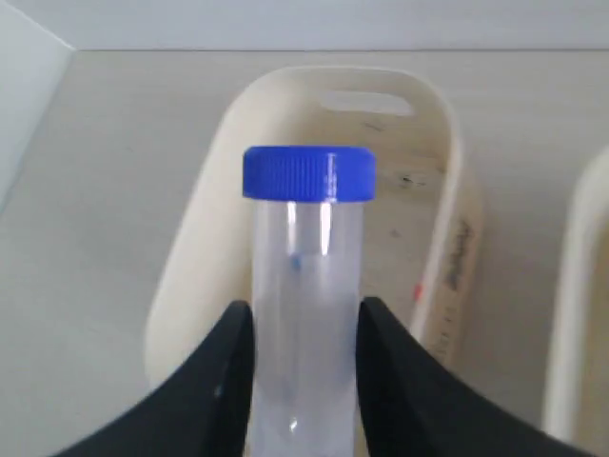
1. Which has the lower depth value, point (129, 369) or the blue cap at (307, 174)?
Closer: the blue cap at (307, 174)
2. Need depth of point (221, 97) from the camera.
Point (221, 97) sits about 56.8 centimeters away.
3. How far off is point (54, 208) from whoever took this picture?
Looks like 66.0 centimeters.
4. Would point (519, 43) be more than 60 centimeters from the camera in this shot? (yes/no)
no
